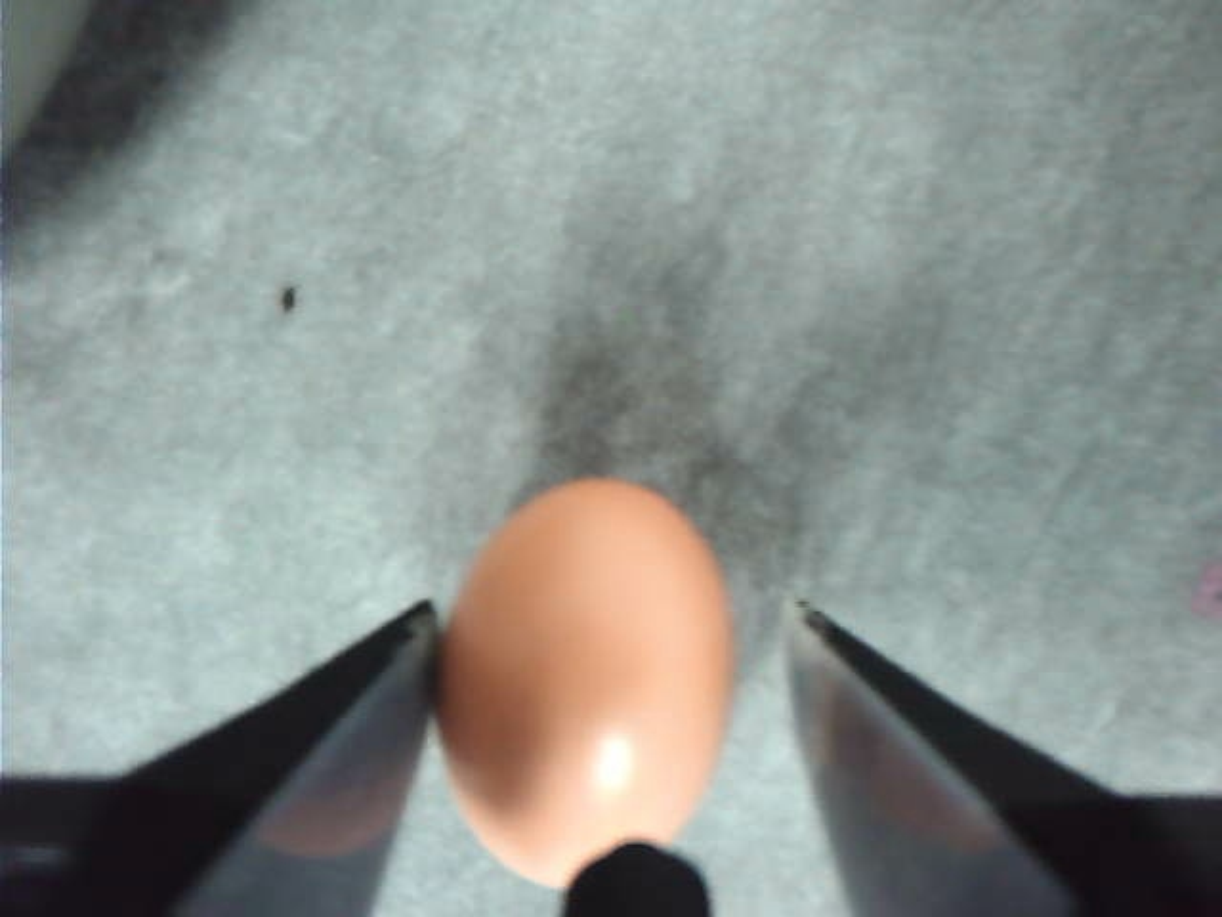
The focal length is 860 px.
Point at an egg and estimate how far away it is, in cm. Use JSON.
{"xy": [587, 673], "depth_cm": 11.0}
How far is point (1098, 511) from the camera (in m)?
0.14
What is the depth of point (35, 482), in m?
0.16
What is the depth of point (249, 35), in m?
0.14
